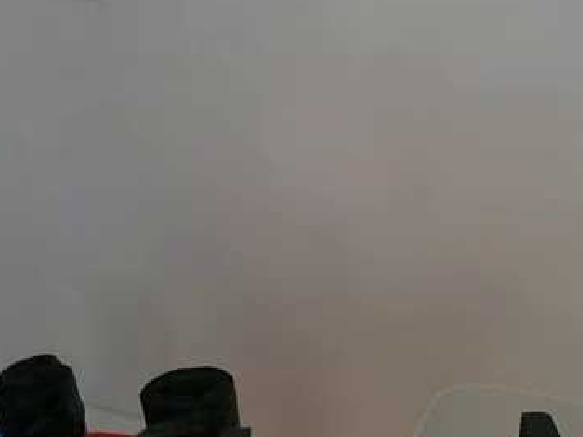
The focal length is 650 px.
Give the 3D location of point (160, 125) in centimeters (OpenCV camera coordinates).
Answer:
(-9.2, -6.6, 47.7)

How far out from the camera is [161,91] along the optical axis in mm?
467

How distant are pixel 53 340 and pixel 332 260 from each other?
0.29m

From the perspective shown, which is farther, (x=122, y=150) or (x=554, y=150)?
(x=122, y=150)

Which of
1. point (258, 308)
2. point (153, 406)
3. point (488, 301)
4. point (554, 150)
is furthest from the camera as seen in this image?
point (258, 308)

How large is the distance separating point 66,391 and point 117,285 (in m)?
0.18

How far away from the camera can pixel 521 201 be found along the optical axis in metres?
0.38

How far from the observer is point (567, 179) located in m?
0.36

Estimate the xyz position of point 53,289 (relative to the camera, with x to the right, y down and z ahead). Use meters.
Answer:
(-0.202, 0.062, 0.580)

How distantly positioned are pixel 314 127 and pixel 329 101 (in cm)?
2.1

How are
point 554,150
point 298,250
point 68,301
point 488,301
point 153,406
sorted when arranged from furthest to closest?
point 68,301, point 298,250, point 488,301, point 554,150, point 153,406

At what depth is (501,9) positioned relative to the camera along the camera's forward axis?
0.35 m

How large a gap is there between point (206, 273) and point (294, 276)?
75 millimetres

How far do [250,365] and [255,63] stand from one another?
23.4 cm

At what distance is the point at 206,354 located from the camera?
531mm

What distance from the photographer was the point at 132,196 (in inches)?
20.05

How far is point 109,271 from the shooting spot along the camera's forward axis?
0.55 metres

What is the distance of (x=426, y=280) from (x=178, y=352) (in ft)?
0.75

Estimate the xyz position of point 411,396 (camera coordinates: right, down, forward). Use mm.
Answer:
(87, 130, 461)

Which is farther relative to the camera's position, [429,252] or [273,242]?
[273,242]

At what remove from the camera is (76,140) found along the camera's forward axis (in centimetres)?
51.5

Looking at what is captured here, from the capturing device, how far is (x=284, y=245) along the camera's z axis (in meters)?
0.47

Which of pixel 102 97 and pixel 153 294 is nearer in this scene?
pixel 102 97
